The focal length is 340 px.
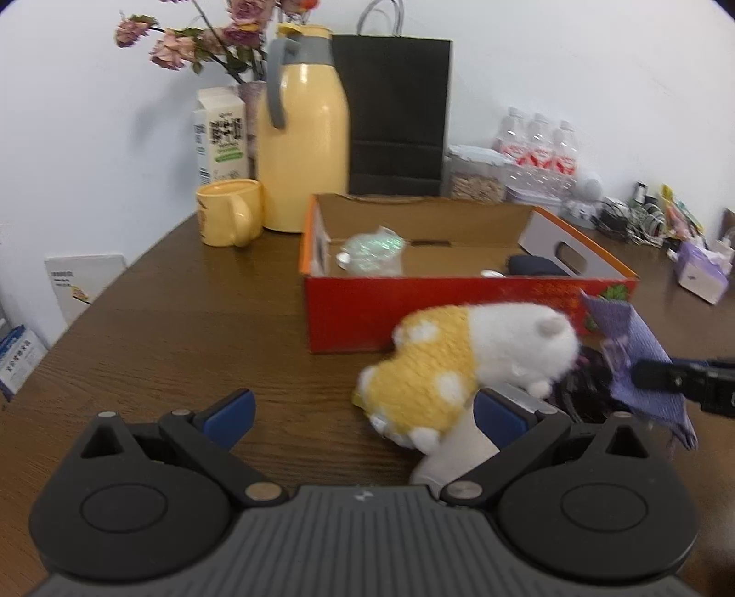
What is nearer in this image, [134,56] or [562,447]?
[562,447]

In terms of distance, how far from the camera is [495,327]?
190 mm

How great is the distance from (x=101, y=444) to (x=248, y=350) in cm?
20.5

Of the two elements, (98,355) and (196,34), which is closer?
(98,355)

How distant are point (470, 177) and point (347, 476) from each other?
1.751ft

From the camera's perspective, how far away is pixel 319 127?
1.370 feet

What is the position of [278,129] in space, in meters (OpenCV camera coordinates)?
(-0.115, -0.237, 0.404)

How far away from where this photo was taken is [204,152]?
1.603ft

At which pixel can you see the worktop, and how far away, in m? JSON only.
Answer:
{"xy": [184, 331], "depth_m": 0.287}

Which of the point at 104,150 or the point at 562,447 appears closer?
the point at 562,447

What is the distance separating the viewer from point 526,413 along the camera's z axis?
0.10m

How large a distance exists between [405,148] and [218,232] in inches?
13.41

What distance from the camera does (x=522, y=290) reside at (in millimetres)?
251

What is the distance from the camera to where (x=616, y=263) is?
0.976ft

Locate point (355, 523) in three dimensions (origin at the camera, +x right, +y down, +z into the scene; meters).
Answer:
(-0.002, 0.037, 0.050)

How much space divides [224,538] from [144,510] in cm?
1.7

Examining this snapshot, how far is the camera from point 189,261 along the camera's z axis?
1.337 feet

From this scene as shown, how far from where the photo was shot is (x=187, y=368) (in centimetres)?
24.8
